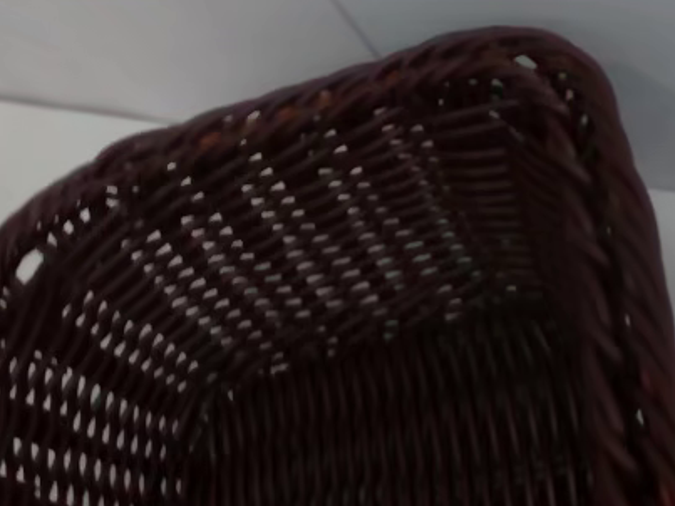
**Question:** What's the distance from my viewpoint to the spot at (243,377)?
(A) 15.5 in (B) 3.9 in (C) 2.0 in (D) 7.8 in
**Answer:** A

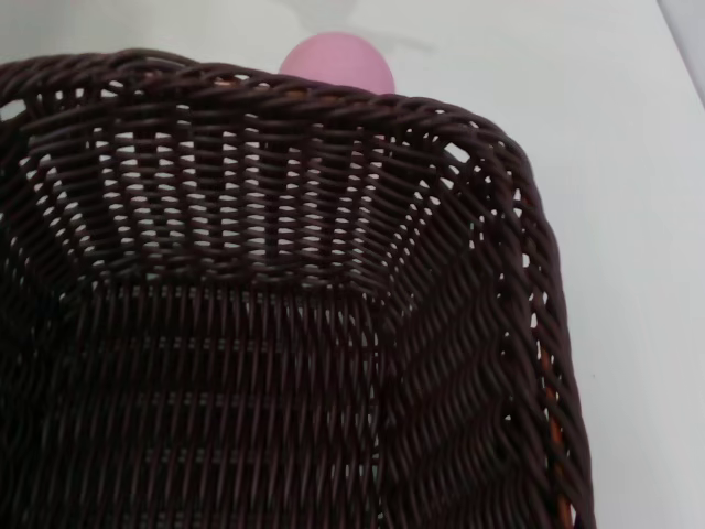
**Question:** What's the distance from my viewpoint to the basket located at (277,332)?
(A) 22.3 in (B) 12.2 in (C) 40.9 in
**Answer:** B

